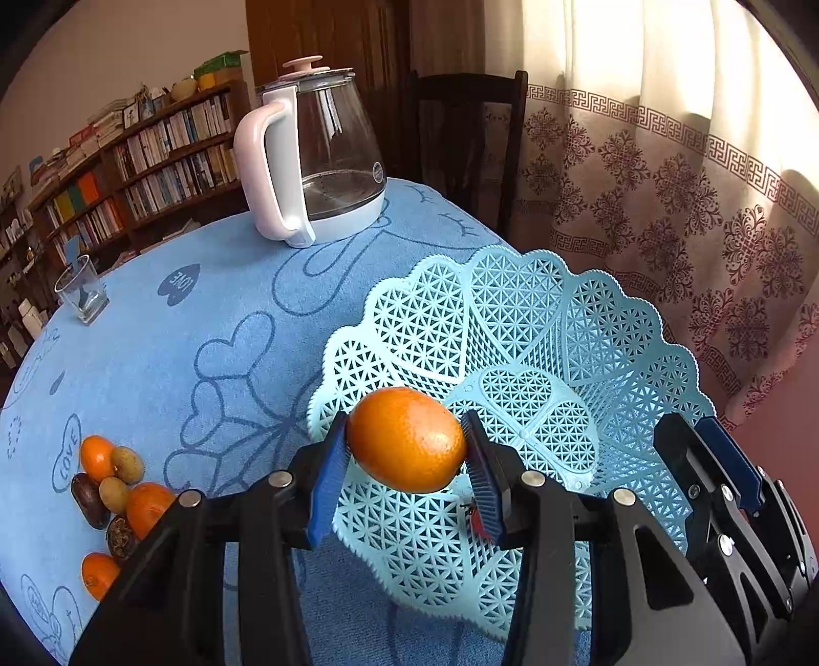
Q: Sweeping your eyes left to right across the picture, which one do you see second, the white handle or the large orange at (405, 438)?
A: the large orange
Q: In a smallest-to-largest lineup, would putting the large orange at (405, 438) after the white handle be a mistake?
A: yes
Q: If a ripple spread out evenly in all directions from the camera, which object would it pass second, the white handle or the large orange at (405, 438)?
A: the white handle
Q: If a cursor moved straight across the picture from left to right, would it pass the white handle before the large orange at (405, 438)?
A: yes
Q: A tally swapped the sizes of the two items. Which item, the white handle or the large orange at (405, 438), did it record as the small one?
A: the white handle
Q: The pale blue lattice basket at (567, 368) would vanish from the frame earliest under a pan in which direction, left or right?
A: left
